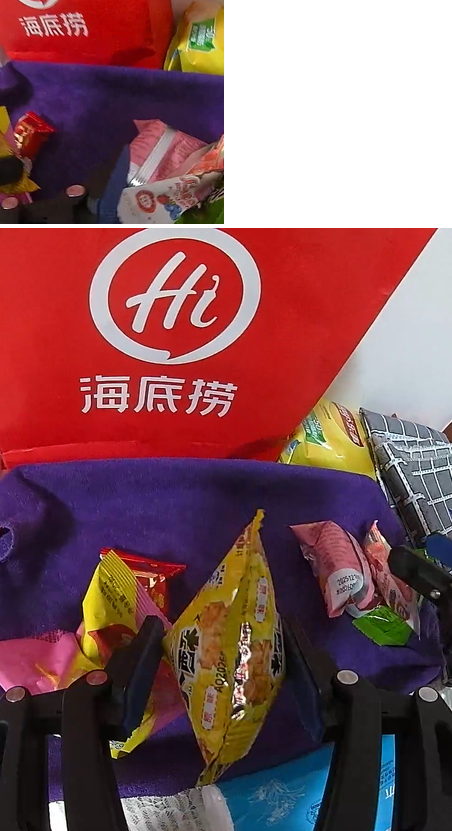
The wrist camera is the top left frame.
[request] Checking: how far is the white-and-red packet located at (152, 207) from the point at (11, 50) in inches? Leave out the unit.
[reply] 11.0
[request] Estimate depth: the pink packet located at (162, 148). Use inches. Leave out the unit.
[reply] 6.4
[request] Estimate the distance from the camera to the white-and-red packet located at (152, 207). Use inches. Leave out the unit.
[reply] 4.5
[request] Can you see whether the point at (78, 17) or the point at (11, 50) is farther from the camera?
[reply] point at (11, 50)
